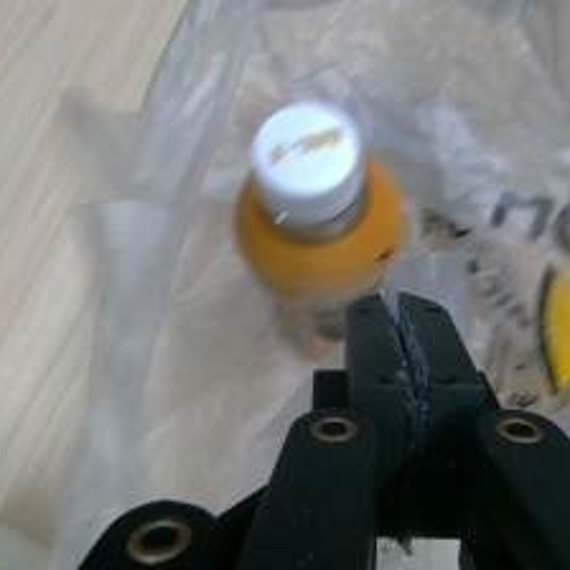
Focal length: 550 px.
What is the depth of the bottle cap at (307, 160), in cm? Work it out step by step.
Actual size ~ 3.3 cm
Edges: (307, 103), (307, 222)
Size in pixels = 222 - 103 = 119 px
Depth = focal length * actual size / size in pixels = 550 * 3.3 / 119 = 15.3 cm
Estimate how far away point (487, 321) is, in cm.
29.7
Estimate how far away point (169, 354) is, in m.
0.31
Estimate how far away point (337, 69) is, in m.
0.33
